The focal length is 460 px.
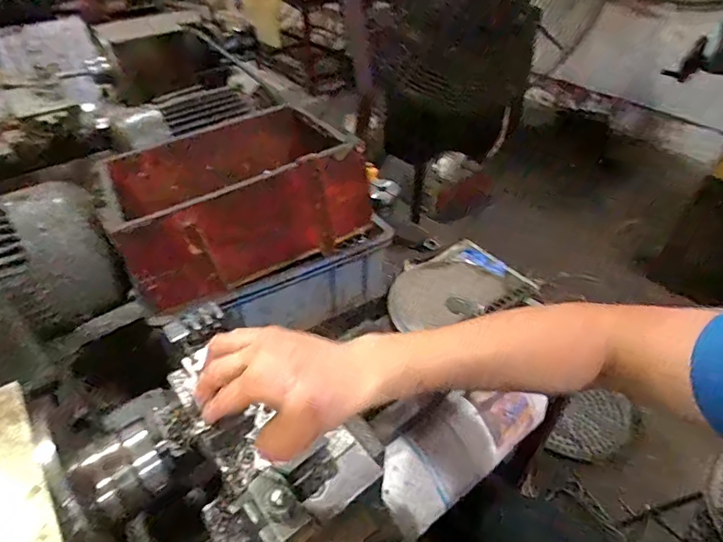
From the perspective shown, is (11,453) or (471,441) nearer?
(11,453)

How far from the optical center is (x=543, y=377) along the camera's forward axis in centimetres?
36.3

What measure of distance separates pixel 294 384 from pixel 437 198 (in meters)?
2.123

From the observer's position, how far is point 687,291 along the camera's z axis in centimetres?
182.7

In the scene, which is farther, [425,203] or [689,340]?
[425,203]

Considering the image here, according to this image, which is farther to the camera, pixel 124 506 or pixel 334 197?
pixel 334 197

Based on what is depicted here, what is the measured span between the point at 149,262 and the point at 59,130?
0.675 m

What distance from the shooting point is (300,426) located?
314mm

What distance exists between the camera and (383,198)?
3.124 feet

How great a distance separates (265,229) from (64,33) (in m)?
2.350

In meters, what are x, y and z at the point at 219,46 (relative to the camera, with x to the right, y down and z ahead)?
(-0.370, -0.584, 1.200)

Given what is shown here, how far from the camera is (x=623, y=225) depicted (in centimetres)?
237.7

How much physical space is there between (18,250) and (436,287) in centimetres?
53.9

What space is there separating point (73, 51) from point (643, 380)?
2855 millimetres

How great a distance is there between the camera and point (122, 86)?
115.2cm

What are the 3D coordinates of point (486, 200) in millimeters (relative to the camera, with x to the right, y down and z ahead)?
(627, -354, 2303)

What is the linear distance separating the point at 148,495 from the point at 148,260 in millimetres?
314

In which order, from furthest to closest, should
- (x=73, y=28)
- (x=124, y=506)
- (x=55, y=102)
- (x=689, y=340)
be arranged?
(x=73, y=28)
(x=55, y=102)
(x=124, y=506)
(x=689, y=340)

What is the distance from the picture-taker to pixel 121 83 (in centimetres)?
114.5

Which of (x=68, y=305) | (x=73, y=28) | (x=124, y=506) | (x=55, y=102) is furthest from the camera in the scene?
(x=73, y=28)

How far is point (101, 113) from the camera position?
1.219 meters

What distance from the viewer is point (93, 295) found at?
615mm

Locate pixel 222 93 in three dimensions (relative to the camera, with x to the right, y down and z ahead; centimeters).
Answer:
(-29.1, -37.2, 96.2)
